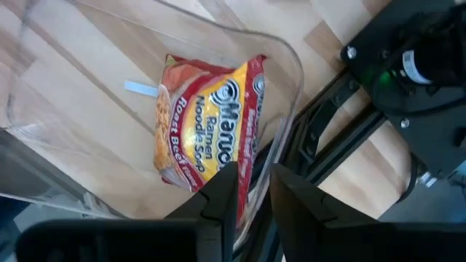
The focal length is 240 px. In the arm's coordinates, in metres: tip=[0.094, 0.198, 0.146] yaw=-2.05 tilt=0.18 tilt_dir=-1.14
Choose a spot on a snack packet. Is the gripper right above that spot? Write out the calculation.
Snack packet: pixel (211, 94)
Spot straight below the gripper: (236, 135)
Gap right in the image ≈ -0.018 m
Gap up in the image ≈ 0.030 m
Image right, in the arm's axes = (cos(yaw), sin(yaw)) = (cos(-2.05), sin(-2.05)) = (-0.461, -0.887)
Image up, in the arm's axes = (-sin(yaw), cos(yaw)) = (0.887, -0.461)
Move = gap right * image right + gap up * image up = -0.018 * (-0.461, -0.887) + 0.030 * (0.887, -0.461) = (0.035, 0.002) m
Target = tip + move = (0.094, 0.198) + (0.035, 0.002) = (0.129, 0.200) m
Length of the move = sqrt(0.035^2 + 0.002^2) = 0.035 m
Lined up (within 0.02 m)? 0.035 >= 0.02, so no
